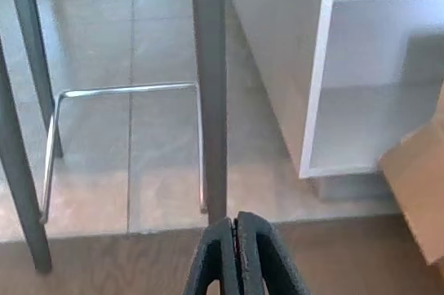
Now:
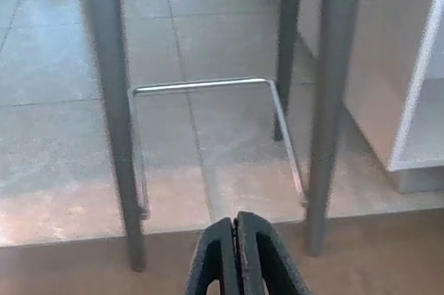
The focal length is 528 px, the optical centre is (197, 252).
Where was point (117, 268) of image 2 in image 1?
[26, 270]
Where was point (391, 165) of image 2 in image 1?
[301, 171]
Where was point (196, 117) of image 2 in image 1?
[134, 122]
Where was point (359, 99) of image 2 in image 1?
[281, 104]
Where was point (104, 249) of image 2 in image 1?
[16, 252]
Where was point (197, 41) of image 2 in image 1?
[150, 46]
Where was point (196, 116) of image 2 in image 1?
[134, 121]
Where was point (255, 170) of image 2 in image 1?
[181, 175]
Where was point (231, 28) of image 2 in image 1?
[187, 32]
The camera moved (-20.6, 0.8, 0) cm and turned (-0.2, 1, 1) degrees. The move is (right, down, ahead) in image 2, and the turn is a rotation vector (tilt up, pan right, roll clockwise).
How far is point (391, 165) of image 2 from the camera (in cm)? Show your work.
Match in image 1: (301, 171)
Lens distortion: small
With the camera's turn undone = (301, 171) rotated by (0.2, -1, -1) degrees = (290, 168)
Parallax in x = 290 - 391 = -101 px
Pixels from centre = 290 - 197 = 93 px
Depth = (focal length × move right - pixels from centre × move ahead) / parallax = (528 × (-20.6) - 93 × 0) / (-101) = (-10876.8 - 0) / (-101) = -10876.8 / (-101) = 107.7 cm
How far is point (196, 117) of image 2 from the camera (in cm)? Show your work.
Match in image 1: (134, 122)
Lens distortion: small
With the camera's turn undone = (134, 122) rotated by (0.2, -1, -1) degrees = (122, 121)
Parallax in x = 122 - 196 = -74 px
Pixels from centre = 122 - 197 = -75 px
Depth = (focal length × move right - pixels from centre × move ahead) / parallax = (528 × (-20.6) - (-75) × 0) / (-74) = (-10876.8 - 0) / (-74) = -10876.8 / (-74) = 147.0 cm
